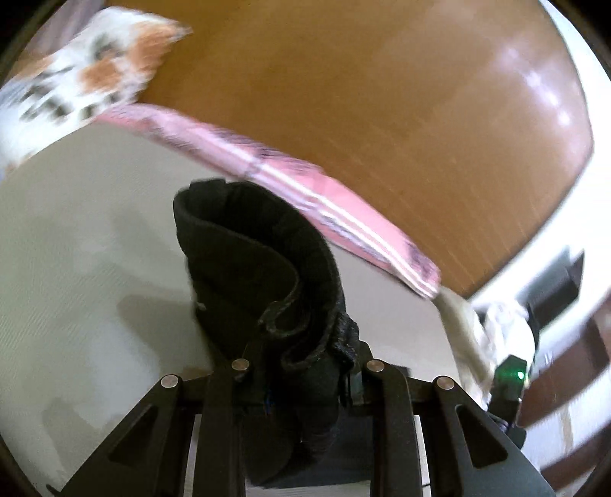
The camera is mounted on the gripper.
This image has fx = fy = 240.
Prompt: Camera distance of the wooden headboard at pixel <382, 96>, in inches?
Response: 18.3 inches.

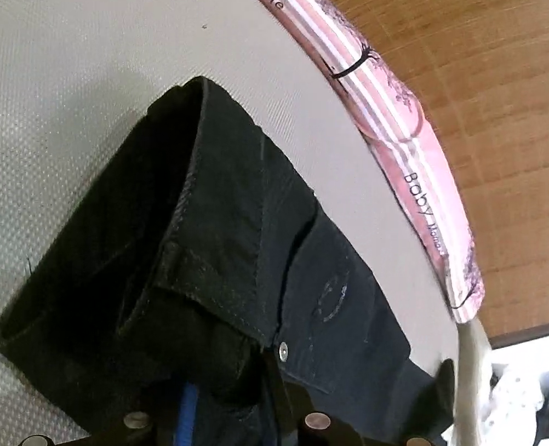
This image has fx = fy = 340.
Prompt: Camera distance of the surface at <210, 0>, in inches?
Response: 12.0 inches.

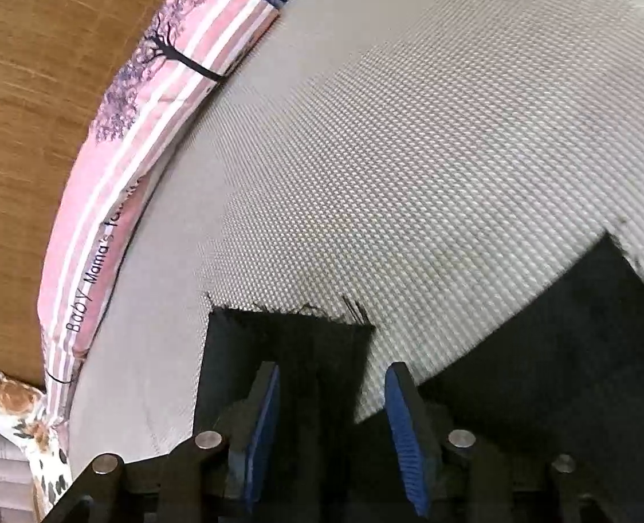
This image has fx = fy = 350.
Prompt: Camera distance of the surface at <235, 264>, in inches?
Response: 7.8 inches.

